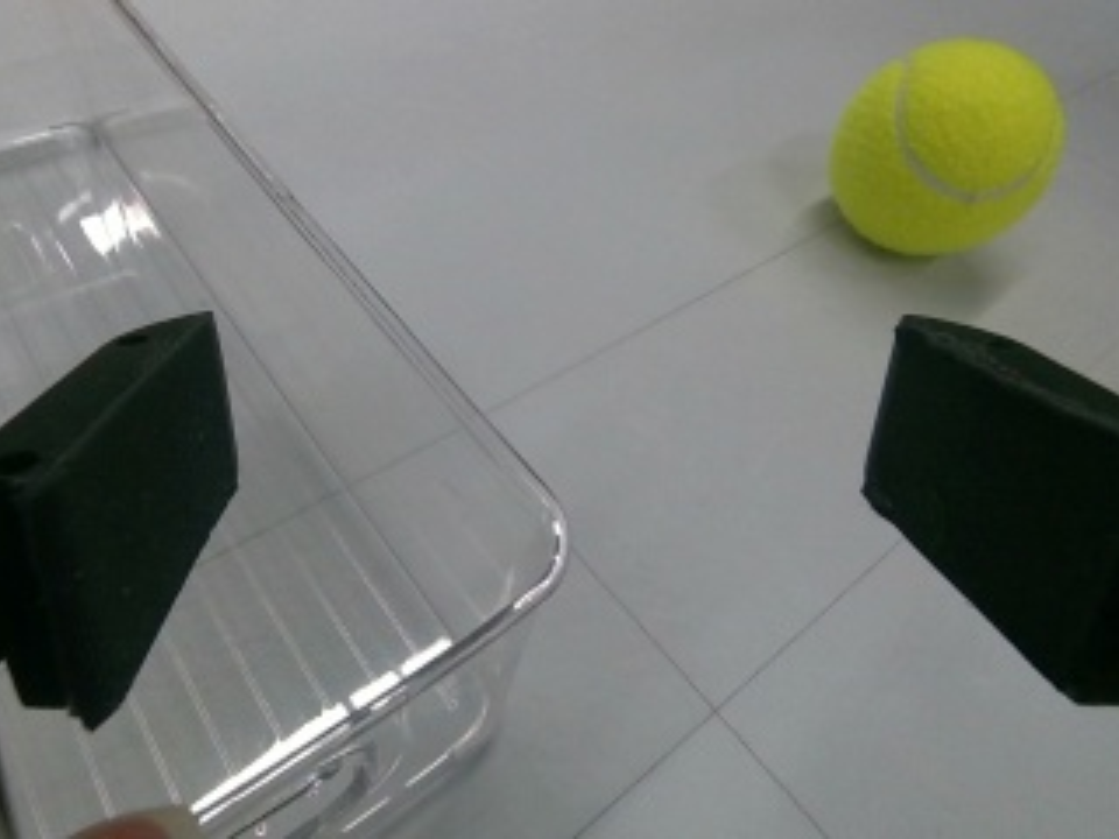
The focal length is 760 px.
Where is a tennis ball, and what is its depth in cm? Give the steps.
Location: (942, 162)
Endpoints: (875, 75), (1019, 218)
Span in pixels = √((1019 − 875)² + (218 − 75)²) = 203 px
Real span ≈ 6.4 cm
Depth = focal length × real span / span in pixels = 760 × 6.4 / 203 = 24.0 cm
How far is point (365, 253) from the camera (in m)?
0.239
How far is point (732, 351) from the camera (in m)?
0.230
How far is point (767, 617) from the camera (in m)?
0.177
